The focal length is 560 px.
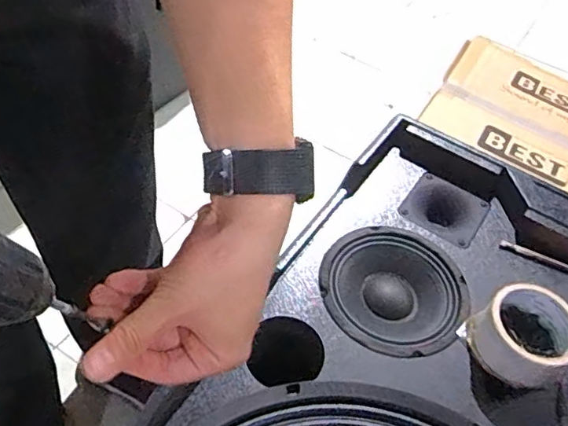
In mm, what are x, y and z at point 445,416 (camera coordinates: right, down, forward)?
(149, 188, 519)

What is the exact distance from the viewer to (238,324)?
331 millimetres

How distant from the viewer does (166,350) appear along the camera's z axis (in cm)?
35.0

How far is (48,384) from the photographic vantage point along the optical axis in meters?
0.821

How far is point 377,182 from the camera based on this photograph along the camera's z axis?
72.5cm

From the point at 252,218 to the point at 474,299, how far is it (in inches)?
15.33

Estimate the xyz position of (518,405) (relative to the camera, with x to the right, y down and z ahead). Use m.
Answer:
(0.226, 0.186, 0.543)

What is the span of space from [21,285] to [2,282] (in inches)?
0.41

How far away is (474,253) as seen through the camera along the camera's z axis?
2.167ft

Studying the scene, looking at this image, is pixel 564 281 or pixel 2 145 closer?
pixel 2 145

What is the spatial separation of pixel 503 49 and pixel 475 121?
1.150 ft

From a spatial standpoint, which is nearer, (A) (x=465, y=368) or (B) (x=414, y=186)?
(A) (x=465, y=368)

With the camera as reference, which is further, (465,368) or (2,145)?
(465,368)

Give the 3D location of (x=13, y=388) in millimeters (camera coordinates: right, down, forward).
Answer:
(-376, 244, 783)

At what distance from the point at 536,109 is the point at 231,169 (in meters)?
1.551

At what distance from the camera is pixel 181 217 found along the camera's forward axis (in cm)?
131.7

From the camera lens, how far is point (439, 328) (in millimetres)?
602

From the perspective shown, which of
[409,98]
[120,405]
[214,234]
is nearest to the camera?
[214,234]

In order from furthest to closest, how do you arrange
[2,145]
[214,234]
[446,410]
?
[446,410], [2,145], [214,234]

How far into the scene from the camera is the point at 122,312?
1.091 feet

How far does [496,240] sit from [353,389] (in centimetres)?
27.7

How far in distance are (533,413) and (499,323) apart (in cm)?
9.3

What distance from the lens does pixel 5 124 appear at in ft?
1.452
